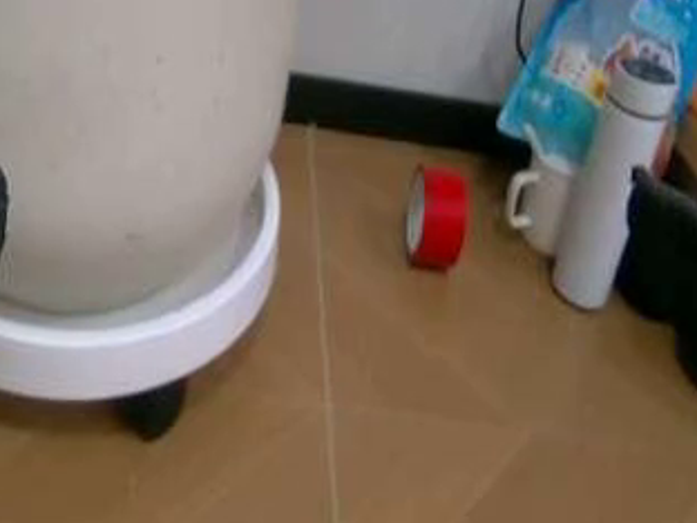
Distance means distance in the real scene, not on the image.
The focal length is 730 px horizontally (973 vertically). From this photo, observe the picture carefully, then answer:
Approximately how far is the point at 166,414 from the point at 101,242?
0.16 metres

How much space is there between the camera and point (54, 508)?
0.58 m

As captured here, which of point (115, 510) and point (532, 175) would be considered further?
point (532, 175)

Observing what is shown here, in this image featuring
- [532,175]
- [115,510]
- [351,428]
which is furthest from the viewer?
[532,175]

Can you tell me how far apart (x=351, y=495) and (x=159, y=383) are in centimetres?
18.8

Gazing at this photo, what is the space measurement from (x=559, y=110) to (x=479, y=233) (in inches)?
5.97

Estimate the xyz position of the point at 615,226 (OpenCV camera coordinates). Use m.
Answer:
(0.297, -0.032, 0.864)

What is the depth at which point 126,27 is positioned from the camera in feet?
1.49

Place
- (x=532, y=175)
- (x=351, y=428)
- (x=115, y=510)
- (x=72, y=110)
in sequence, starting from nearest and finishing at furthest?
(x=72, y=110), (x=115, y=510), (x=351, y=428), (x=532, y=175)

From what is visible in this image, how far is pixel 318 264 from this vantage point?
862 mm

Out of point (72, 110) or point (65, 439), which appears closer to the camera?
point (72, 110)

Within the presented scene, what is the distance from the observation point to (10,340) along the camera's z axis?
544mm

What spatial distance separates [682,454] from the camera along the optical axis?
2.574 ft

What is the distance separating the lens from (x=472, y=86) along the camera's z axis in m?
1.08

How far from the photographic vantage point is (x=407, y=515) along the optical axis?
2.163 ft

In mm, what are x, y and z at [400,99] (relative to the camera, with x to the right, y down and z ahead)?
(74, -178, 1065)

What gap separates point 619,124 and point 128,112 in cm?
55.3

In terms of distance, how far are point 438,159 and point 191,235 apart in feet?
1.88

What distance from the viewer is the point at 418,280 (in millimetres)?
880

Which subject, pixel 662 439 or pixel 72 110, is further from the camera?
pixel 662 439

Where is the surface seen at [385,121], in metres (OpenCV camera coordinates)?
(0.052, -0.156, 1.078)

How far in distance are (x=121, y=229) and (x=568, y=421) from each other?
0.48 meters

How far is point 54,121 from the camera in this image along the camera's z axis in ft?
1.53
